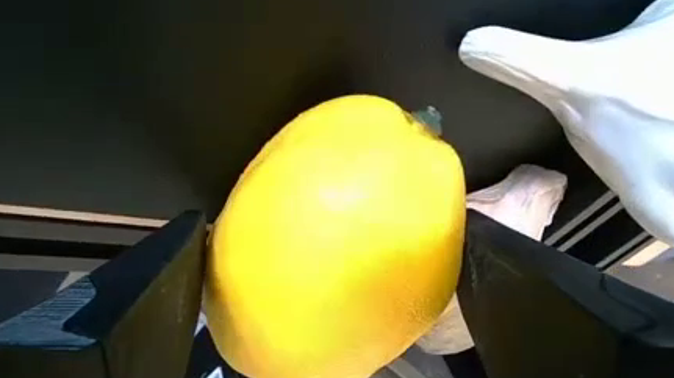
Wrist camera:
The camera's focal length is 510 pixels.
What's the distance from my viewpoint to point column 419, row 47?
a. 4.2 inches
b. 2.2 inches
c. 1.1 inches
a
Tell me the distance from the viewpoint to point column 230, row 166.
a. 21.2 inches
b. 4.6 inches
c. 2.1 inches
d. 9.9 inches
b
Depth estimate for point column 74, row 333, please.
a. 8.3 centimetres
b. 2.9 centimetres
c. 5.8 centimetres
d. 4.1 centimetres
c
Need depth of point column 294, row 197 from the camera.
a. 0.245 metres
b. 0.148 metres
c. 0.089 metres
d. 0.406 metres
c
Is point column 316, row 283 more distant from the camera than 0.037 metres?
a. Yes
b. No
a
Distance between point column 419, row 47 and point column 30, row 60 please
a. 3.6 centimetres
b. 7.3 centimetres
b
